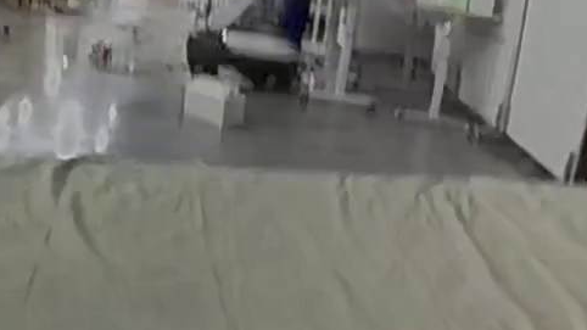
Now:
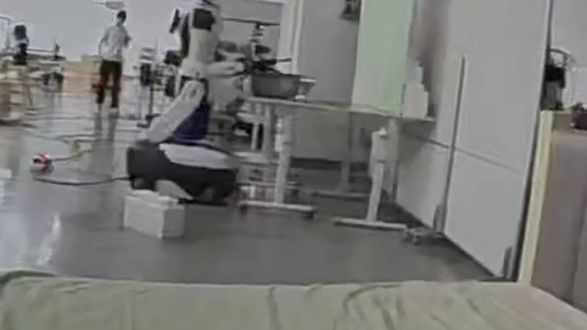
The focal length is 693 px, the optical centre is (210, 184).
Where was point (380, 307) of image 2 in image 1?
[451, 201]
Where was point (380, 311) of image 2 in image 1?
[452, 205]
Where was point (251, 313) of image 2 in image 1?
[322, 203]
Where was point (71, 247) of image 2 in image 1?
[129, 134]
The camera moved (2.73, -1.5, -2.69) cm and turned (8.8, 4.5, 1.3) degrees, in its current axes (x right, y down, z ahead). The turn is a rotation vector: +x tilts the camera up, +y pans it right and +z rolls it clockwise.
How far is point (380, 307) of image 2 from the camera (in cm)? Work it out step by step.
Same point in image 1: (451, 201)
Lens distortion: too large to triangulate
Depth by eye ≈ 122.4 cm
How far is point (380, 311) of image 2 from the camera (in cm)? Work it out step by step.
Same point in image 1: (452, 205)
Lens distortion: too large to triangulate
Depth by eye ≈ 119.2 cm
